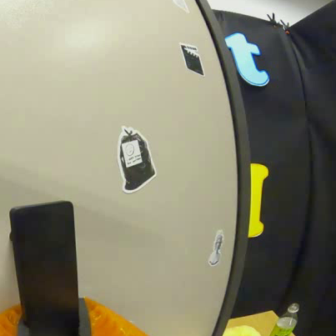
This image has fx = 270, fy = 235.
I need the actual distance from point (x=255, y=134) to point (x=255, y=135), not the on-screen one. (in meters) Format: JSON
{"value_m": 0.003}
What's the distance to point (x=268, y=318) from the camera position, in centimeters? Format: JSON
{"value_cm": 74.1}
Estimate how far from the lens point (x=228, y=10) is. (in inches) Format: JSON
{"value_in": 41.0}
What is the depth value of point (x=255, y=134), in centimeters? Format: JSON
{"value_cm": 98.9}
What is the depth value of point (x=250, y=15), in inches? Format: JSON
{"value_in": 41.8}
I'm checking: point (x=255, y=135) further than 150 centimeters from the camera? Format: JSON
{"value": false}
